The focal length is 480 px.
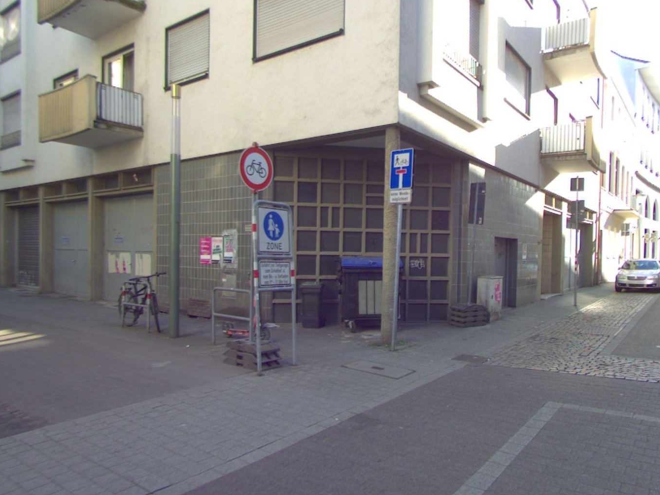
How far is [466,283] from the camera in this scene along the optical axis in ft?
35.3

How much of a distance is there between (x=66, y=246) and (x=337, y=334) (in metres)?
12.1

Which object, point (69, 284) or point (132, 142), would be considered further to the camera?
point (69, 284)

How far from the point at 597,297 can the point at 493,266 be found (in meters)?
7.26

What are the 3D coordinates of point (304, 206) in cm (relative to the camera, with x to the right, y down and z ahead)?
(-53, -85, 1037)

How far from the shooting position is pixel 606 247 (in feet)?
83.5

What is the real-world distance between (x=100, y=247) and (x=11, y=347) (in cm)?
746

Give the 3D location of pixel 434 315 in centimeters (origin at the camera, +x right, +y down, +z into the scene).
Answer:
(236, 146, 1075)

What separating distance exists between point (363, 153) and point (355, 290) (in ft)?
9.89

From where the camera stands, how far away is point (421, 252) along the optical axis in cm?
1066

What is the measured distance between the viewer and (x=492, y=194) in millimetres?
11716

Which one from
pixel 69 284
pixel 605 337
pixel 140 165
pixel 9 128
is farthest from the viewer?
pixel 9 128

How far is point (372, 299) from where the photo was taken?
30.9ft

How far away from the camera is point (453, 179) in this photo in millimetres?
10719

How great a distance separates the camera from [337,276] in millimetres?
10305

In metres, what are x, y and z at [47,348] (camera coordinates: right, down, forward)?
(-4.56, 1.57, 7.87)

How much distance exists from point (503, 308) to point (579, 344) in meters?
3.12

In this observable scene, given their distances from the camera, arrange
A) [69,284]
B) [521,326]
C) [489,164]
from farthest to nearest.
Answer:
[69,284] → [489,164] → [521,326]

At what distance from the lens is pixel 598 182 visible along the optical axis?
2272 centimetres

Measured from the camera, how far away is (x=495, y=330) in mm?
9740

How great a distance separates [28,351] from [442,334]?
23.0 feet

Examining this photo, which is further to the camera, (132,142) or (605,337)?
(132,142)

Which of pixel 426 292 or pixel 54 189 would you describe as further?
pixel 54 189
